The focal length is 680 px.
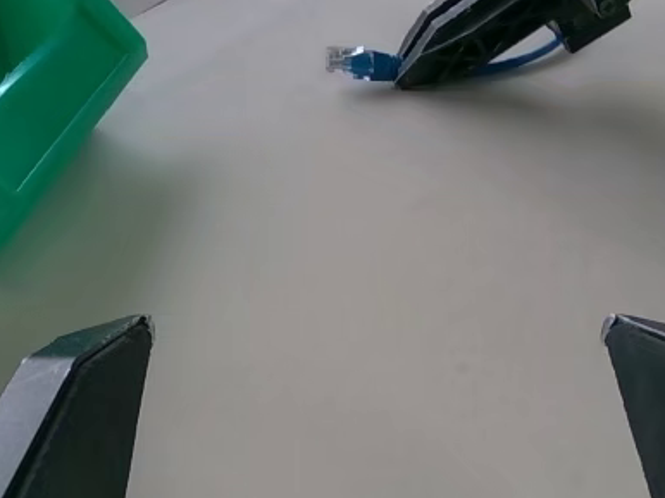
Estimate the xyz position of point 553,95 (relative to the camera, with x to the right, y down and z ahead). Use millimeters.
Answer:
(103, -71, 324)

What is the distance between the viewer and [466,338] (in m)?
0.210

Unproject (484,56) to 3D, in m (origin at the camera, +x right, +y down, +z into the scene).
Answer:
(0.068, -0.086, 0.311)

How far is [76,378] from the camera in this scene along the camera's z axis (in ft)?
0.243

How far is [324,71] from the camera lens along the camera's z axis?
342 millimetres

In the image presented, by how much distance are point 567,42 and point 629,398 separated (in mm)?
242

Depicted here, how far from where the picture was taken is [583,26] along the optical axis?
0.967 ft

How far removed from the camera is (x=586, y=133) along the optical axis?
11.69 inches

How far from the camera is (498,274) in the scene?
0.233 m

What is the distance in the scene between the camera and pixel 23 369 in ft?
0.246

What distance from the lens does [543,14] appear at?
11.65 inches

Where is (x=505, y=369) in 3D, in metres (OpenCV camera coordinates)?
(0.051, 0.036, 0.200)

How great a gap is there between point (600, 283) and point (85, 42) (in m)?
0.200

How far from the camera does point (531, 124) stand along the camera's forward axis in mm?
304
